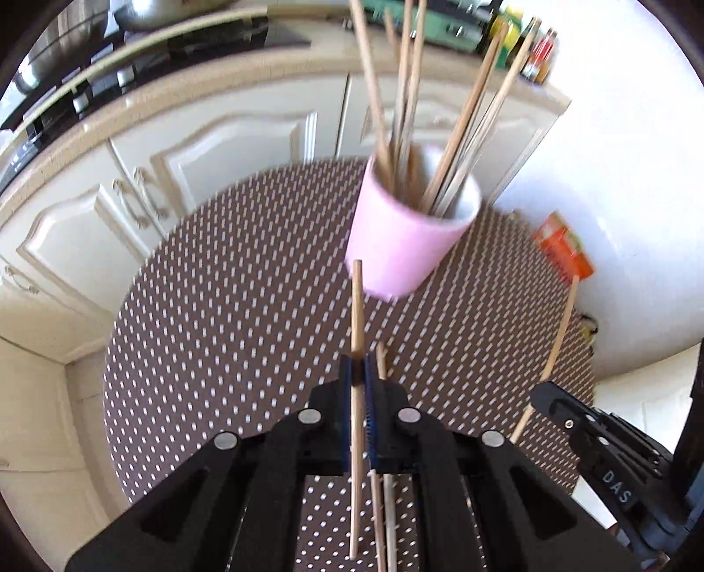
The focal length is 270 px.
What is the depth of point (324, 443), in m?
0.070
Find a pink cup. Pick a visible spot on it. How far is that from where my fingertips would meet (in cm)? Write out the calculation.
Where the fingertips would meet: at (353, 364), depth ≈ 13.1 cm
Pink cup: at (399, 245), depth ≈ 17.3 cm
Ahead = object depth - fingertip depth = 17.3 - 13.1 = 4.2 cm
Right of the fingertips ≈ 3.0 cm
Down from the fingertips ≈ -6.7 cm
Distance = √(ahead² + right² + down²) = √(4.2² + 3.0² + (-6.7)²) = 8.5 cm
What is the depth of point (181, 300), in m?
0.206
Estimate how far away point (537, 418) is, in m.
0.214
